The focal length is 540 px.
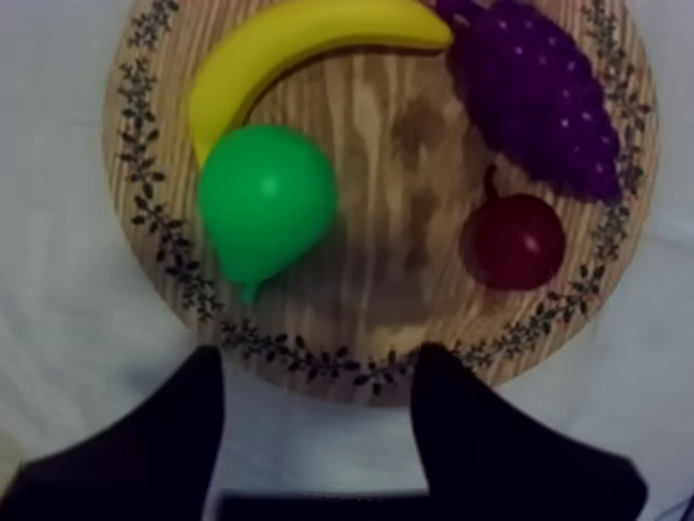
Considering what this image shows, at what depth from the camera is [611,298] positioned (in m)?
0.312

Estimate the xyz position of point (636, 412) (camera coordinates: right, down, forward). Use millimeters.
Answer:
(205, 105, 326)

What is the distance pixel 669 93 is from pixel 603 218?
3.83 inches

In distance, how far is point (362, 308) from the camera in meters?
0.310

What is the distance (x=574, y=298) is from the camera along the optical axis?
0.304 m

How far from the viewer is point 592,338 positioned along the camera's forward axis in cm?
31.7

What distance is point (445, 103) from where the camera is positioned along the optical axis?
11.46 inches

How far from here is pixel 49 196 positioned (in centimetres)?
29.7

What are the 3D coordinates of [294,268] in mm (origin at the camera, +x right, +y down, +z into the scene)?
(-30, 4, 305)

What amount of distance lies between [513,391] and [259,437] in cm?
16.5

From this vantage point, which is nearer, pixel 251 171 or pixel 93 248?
pixel 251 171

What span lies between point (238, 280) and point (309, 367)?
0.225 ft

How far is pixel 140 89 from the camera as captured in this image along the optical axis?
0.910 feet

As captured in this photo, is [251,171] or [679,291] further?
[679,291]

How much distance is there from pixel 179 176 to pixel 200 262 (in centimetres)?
5.0

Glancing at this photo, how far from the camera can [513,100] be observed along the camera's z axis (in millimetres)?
247

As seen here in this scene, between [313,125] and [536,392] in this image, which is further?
[536,392]
